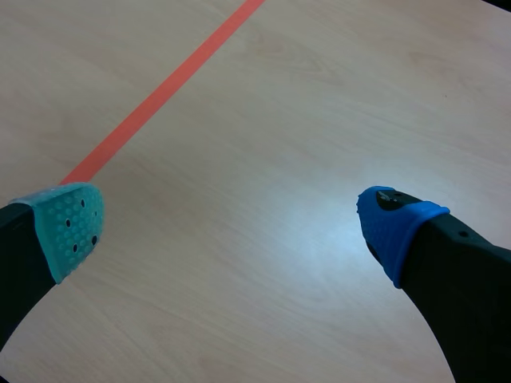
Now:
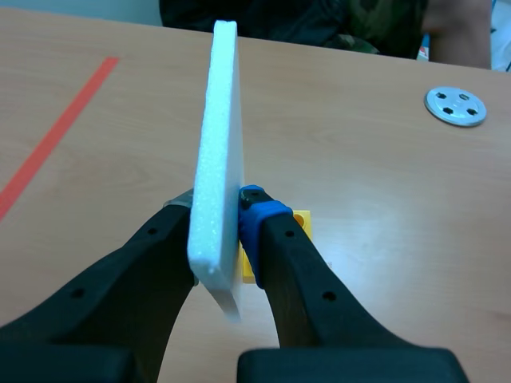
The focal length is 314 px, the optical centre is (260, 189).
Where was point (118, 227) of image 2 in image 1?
[290, 99]
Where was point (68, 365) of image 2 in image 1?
on the gripper
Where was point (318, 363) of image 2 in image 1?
on the gripper
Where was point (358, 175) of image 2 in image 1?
[494, 127]
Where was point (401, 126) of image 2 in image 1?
out of view
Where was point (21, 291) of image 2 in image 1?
[217, 119]
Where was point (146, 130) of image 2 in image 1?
[320, 30]
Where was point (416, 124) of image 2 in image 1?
out of view
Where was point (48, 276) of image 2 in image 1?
[236, 116]
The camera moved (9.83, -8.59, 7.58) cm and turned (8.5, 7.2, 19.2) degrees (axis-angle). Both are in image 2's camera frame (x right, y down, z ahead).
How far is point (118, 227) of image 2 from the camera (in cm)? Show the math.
Same point in image 1: (290, 99)
Lens distortion: small
Without the rotation = (290, 99) rotated by (-8.5, -7.2, -19.2) degrees = (228, 149)
Shift in x = 228 - 118 = 110 px
Pixels from centre = 228 - 260 = -32 px
Depth = (focal length × move right - pixels from centre × move ahead) / shift = (314 × 9.83 - (-32) × 7.58) / 110 = (3086.62 - (-242.56)) / 110 = 3329.18 / 110 = 30.3 cm
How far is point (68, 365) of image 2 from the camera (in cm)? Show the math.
Same point in image 1: it moves with the camera, so can't triangulate
Depth ≈ 4.3 cm
